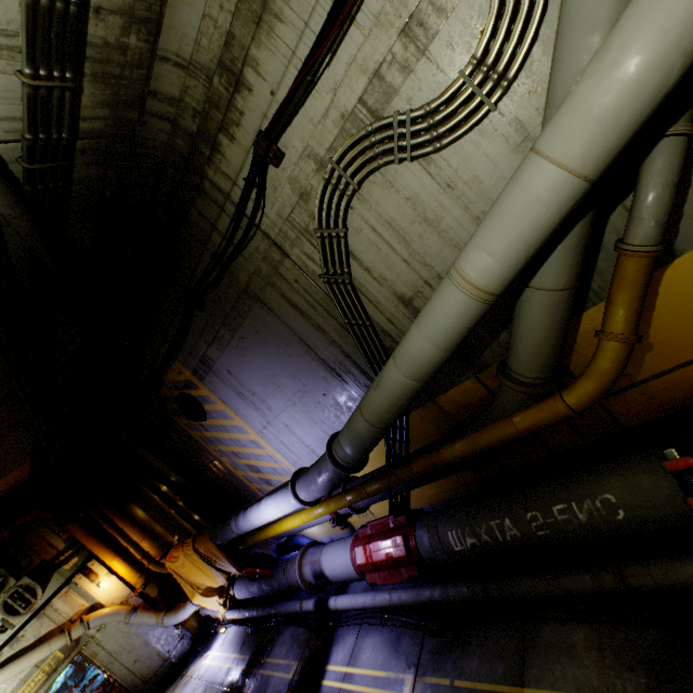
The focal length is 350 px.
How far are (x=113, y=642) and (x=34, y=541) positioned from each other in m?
3.77

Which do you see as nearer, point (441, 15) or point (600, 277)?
point (441, 15)

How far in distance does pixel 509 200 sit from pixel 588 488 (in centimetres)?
300

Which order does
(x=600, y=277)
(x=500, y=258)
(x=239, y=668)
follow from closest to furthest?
(x=500, y=258) → (x=600, y=277) → (x=239, y=668)

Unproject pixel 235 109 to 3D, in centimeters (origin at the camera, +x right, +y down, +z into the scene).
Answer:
(-131, -280, 410)

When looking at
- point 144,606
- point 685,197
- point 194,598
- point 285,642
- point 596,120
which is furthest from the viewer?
point 144,606

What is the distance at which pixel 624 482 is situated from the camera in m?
3.30

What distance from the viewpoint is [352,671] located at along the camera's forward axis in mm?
5141

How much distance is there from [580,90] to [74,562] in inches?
600

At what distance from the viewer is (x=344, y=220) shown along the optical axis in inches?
165

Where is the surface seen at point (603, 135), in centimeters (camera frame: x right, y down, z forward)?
(152, -125, 205)

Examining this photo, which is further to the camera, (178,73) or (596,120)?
(178,73)

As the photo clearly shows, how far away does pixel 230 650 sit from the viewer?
337 inches

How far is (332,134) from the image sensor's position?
150 inches

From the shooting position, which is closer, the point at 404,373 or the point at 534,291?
the point at 534,291

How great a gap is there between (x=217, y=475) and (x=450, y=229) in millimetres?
8596

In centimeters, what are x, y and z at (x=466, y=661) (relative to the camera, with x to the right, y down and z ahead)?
(138, 362, 399)

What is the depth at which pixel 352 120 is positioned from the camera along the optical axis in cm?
366

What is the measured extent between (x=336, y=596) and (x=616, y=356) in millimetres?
6127

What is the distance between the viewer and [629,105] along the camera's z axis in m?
1.95

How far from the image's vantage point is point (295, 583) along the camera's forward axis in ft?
24.5

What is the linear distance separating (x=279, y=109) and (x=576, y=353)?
4.29 m

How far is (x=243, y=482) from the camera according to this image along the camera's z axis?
8.86 meters
